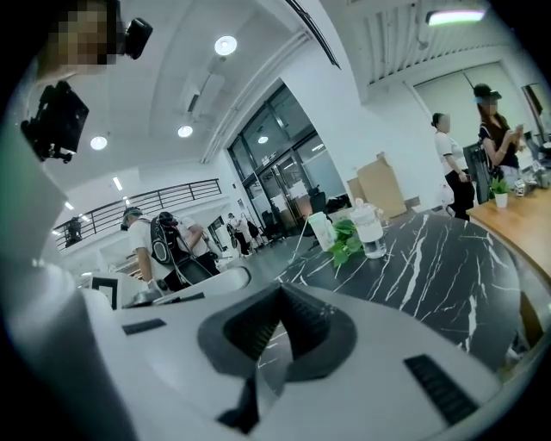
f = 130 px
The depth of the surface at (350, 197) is 264 cm.
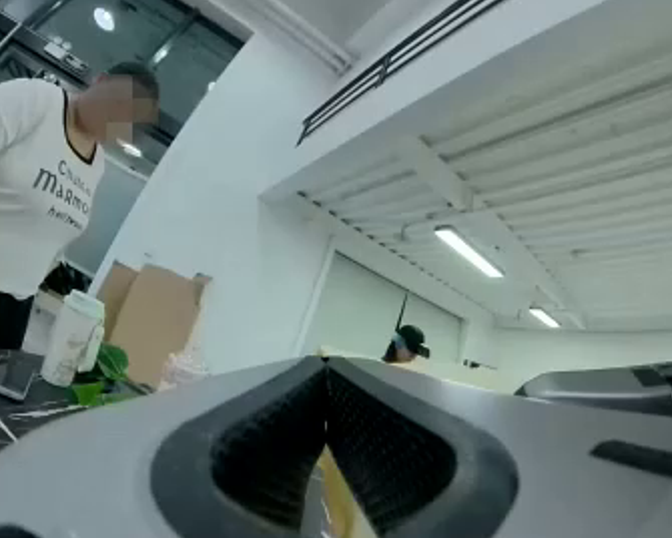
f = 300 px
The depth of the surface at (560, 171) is 193 cm.
